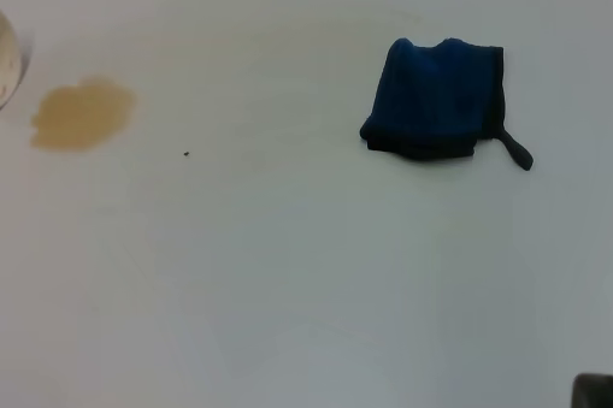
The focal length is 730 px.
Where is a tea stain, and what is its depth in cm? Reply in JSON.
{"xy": [78, 116], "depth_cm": 60.9}
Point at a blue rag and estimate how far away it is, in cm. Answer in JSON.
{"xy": [440, 101], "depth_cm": 59.8}
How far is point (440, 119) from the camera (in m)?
0.588
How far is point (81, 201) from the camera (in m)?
0.564
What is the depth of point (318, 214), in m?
0.556
